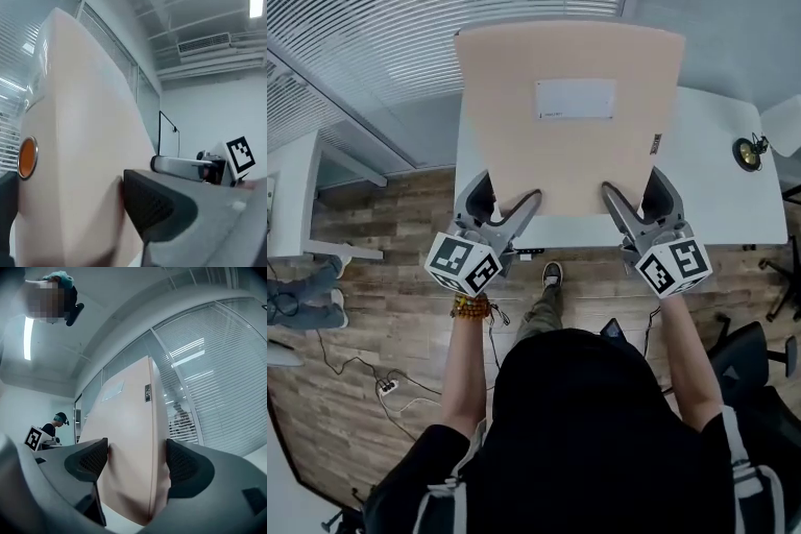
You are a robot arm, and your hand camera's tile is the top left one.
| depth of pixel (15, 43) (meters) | 0.382 |
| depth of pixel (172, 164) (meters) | 0.196 |
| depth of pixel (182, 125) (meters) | 2.600 |
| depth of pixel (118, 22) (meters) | 1.308 |
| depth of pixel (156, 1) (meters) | 1.592 |
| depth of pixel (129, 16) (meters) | 1.633 |
